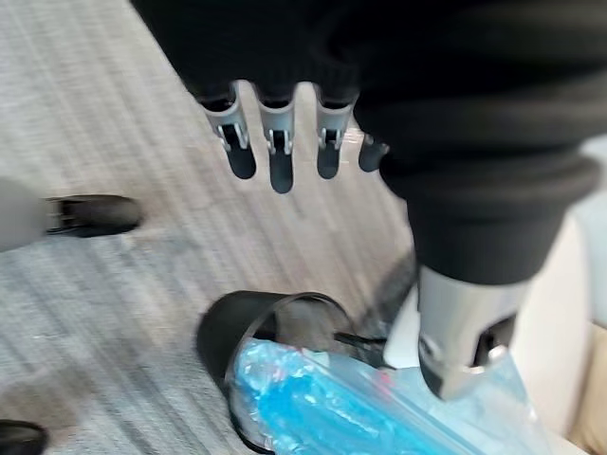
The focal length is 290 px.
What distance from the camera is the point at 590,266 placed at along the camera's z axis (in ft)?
2.589

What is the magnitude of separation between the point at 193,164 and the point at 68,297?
30.8 centimetres

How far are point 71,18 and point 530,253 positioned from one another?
2.301ft

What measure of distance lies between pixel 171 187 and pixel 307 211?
0.321 meters

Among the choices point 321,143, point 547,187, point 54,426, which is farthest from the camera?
point 54,426

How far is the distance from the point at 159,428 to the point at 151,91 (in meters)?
0.620

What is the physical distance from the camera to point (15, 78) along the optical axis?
42.0 cm

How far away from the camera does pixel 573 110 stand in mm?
39

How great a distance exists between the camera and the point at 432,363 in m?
0.074

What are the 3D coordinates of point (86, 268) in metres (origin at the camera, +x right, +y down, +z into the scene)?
(-0.373, 0.055, 0.468)

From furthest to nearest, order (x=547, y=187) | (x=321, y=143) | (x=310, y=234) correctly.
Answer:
(x=310, y=234) → (x=321, y=143) → (x=547, y=187)

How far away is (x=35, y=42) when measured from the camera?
43.4 centimetres

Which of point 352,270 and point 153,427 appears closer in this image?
point 153,427

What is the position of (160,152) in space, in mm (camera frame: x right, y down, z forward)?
(-288, -156, 537)

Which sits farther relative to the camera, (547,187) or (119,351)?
(119,351)

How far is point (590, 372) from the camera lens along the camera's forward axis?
0.703 metres

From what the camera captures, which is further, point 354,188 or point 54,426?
point 354,188

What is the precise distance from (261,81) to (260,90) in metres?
0.042

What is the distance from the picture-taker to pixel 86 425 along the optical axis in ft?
1.505

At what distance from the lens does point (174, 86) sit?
1.814 ft

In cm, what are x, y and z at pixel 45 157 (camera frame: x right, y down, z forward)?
(-42.0, -12.0, 44.1)

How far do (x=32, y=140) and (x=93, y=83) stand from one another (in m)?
0.134

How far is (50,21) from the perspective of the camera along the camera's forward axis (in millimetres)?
446
